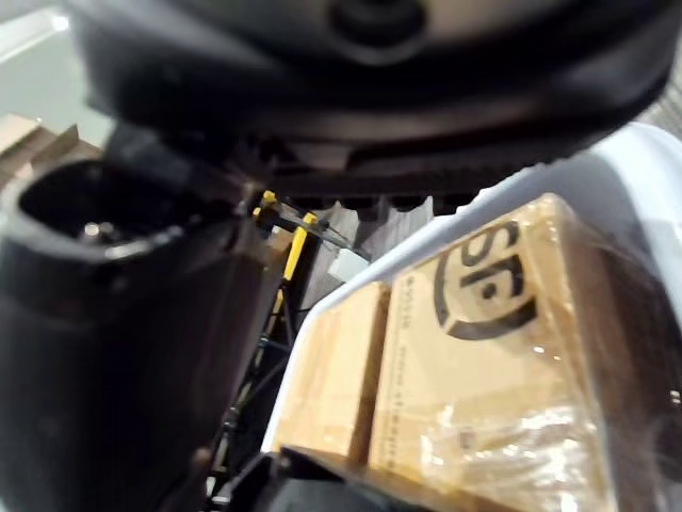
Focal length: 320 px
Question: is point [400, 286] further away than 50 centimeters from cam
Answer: no

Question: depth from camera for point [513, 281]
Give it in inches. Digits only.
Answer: 6.0

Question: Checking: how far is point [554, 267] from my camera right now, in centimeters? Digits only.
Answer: 13.8

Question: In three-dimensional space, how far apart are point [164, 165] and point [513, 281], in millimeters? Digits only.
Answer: 148

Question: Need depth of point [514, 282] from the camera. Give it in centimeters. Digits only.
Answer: 15.2

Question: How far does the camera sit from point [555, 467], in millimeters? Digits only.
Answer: 106

